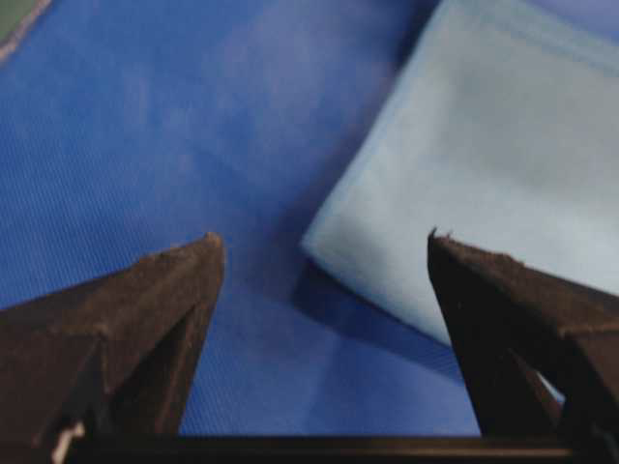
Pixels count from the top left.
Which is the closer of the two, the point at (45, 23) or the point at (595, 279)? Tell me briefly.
That would be the point at (595, 279).
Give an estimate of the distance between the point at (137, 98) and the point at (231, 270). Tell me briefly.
They're about 8.0 centimeters apart.
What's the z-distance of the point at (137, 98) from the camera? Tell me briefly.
Looks like 23.3 centimeters.
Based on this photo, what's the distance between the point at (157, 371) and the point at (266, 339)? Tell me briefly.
Close to 7.3 centimeters.
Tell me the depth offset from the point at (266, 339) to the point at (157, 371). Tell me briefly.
Approximately -7.0 centimeters.
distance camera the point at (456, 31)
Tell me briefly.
Estimated at 25.1 centimeters.
